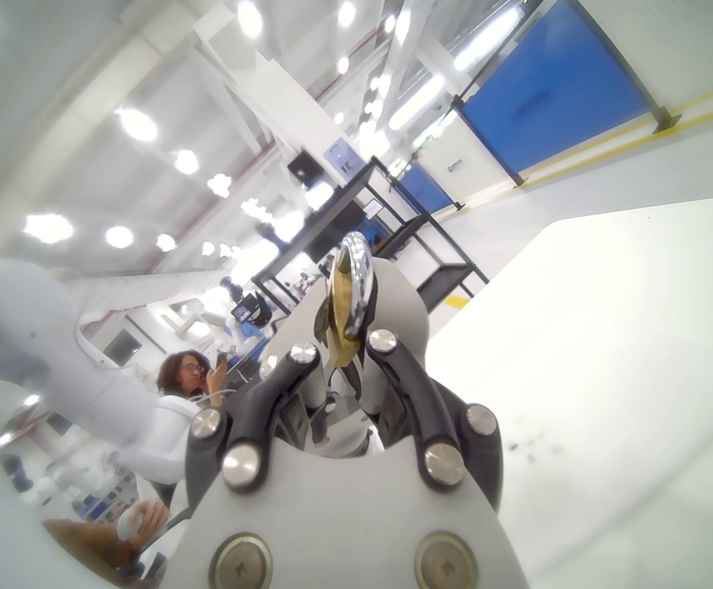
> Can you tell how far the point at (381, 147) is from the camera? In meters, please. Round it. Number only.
5.25
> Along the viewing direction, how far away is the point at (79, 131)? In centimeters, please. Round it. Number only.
208
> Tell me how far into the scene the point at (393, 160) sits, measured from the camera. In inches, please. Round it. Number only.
207
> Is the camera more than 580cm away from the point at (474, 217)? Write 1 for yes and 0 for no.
0
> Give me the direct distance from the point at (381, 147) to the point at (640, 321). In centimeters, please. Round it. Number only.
566
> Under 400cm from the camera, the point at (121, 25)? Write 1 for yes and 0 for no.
1
